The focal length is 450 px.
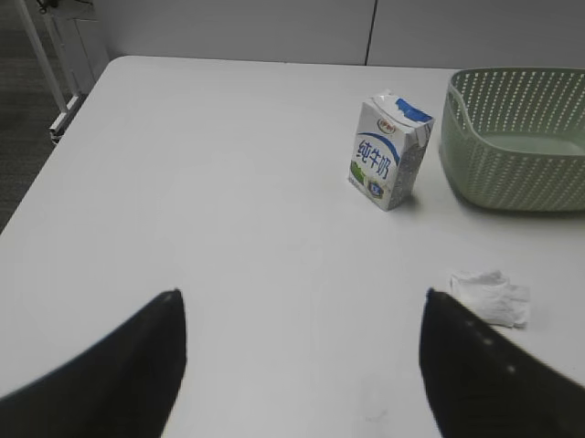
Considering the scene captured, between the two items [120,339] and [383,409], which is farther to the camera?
[383,409]

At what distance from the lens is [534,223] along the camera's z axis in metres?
0.478

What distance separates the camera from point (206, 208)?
47.2cm

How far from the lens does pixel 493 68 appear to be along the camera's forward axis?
0.519 meters

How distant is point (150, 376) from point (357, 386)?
282 mm

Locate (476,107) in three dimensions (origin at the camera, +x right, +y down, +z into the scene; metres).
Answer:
(0.220, -0.121, 0.549)

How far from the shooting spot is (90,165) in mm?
512

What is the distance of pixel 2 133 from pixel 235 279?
1.620m

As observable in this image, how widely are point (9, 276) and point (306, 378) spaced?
0.278 meters

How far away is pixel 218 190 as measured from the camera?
1.618 feet

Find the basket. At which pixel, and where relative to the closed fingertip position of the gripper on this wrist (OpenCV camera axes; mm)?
(512, 173), offset (204, -63, 310)

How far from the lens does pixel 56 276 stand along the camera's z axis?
1.329 ft

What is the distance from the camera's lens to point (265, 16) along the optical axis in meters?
0.654

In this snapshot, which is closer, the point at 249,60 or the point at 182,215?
the point at 182,215

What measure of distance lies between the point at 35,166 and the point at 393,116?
145.6cm

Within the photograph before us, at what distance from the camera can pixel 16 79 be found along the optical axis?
1.895 metres

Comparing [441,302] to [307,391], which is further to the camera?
[307,391]

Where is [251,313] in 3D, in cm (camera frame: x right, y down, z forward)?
(-3.8, 9.3, 38.7)
